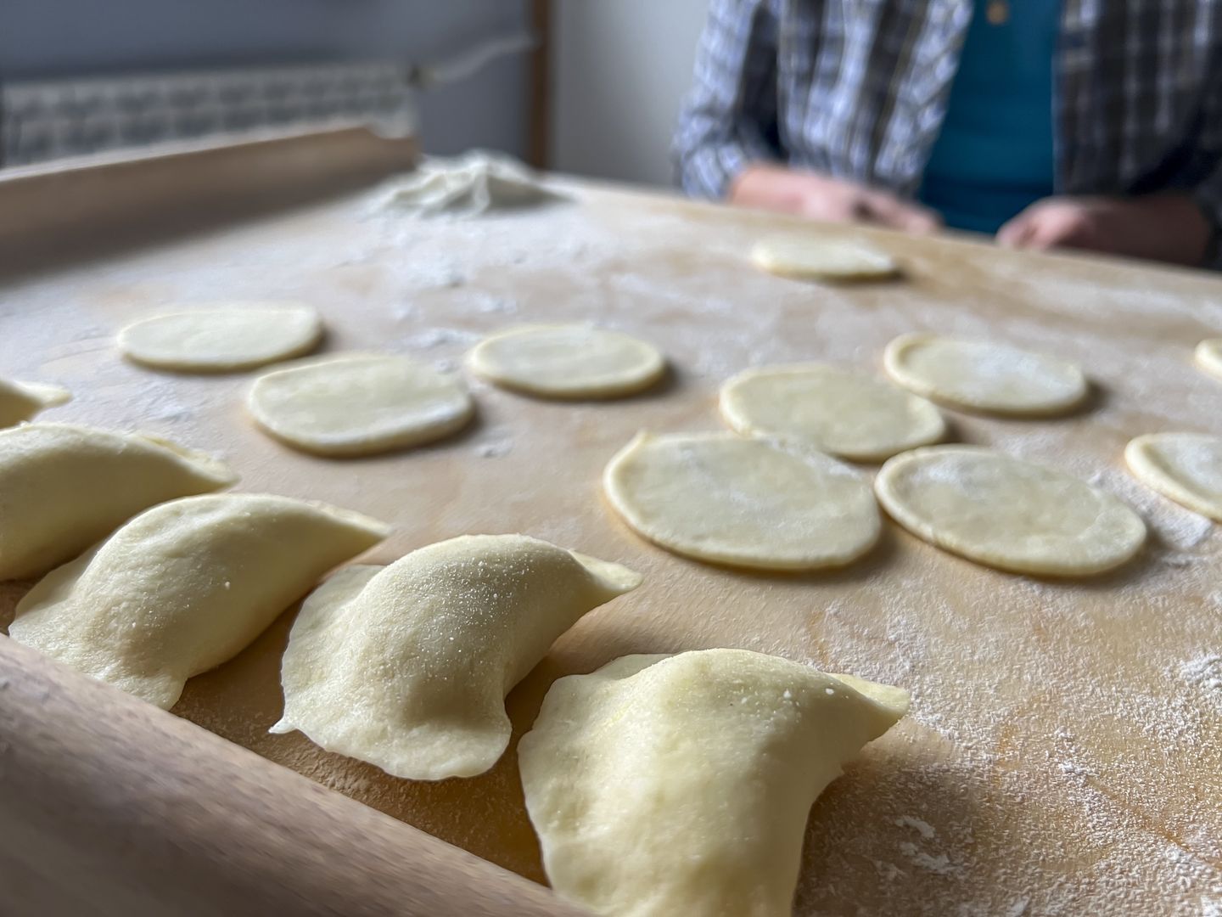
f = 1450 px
**length the round dough disc @ (742, 502) please
Report lengths in inches. A rough figure will do. Answer in JSON.**
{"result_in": 3}

**camera to the filled dumpling @ (185, 586) distance pls
Report lengths in inches. A rough figure will do. Answer in JSON.**
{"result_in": 14}

